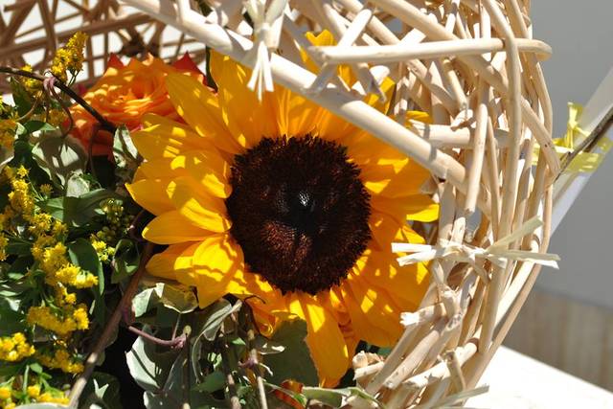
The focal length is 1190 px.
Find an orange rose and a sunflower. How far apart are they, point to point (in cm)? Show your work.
Orange rose: at (127, 98), depth ≈ 56.8 cm
Sunflower: at (283, 211), depth ≈ 53.9 cm
Gap across the image ≈ 9.2 cm
Depth gap = 56.8 - 53.9 = 2.9 cm
Total distance = sqrt(gap across the image^2 + depth gap^2) = sqrt(9.2^2 + 2.9^2) = 9.6 cm
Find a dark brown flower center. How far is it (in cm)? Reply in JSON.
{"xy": [299, 212], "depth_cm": 54.0}
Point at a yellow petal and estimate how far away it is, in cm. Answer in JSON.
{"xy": [242, 102], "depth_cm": 51.5}
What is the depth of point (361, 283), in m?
0.54
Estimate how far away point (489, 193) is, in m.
0.49
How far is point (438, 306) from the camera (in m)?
0.47
